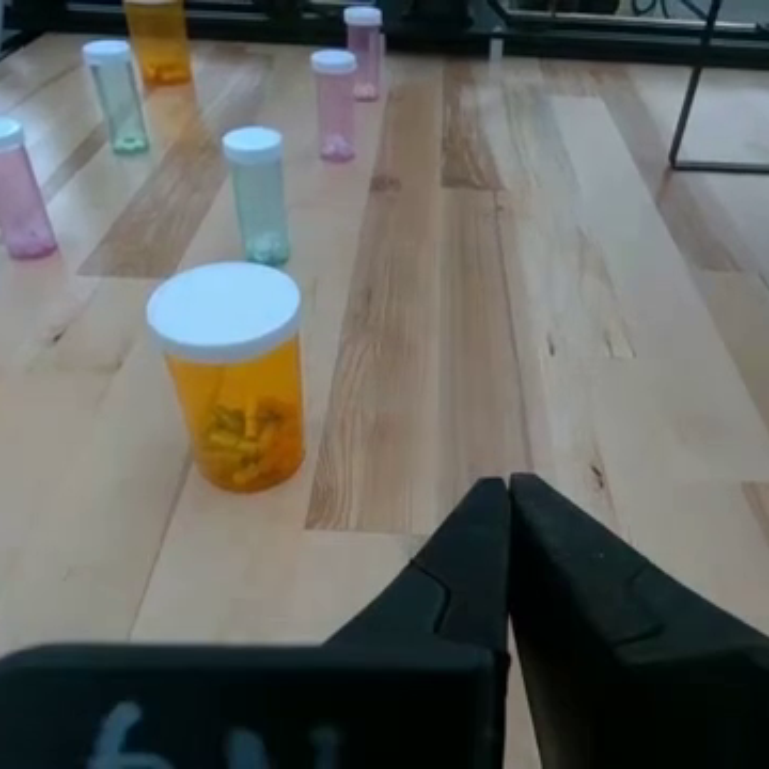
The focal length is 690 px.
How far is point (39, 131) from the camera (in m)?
0.461
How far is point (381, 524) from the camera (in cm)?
23.1
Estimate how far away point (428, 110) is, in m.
0.528
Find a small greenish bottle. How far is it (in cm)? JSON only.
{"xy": [107, 56], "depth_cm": 40.0}
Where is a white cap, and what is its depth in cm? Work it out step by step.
Pixel: (223, 312)
Edge pixels: (148, 312), (300, 312)
Apparent size = 300 − 148 = 152 px
Physical size ≈ 4.4 cm
Depth = focal length × physical size / apparent size = 690 × 4.4 / 152 = 20.0 cm
